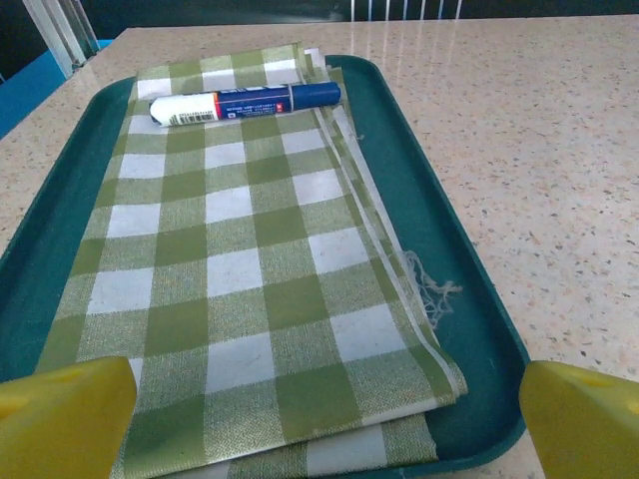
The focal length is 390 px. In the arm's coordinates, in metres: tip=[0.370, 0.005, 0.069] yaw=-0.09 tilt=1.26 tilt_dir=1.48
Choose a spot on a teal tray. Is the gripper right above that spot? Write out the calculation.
Teal tray: pixel (473, 431)
Spot straight below the gripper: (328, 439)
Gap right in the picture: about 0.050 m
Gap up in the picture: about 0.005 m
Picture right, in the arm's axes = (cos(yaw), sin(yaw)) = (cos(-0.09), sin(-0.09)) = (0.996, -0.090)
Picture up, in the arm's axes = (-sin(yaw), cos(yaw)) = (0.090, 0.996)
Move = gap right * picture right + gap up * picture up = 0.050 * (0.996, -0.090) + 0.005 * (0.090, 0.996) = (0.050, 0.000) m
Target = tip + move = (0.370, 0.005) + (0.050, 0.000) = (0.420, 0.005) m
Distance to move = sqrt(0.050^2 + 0.000^2) = 0.050 m
Lined up (within 0.02 m)? 0.050 >= 0.02, so no
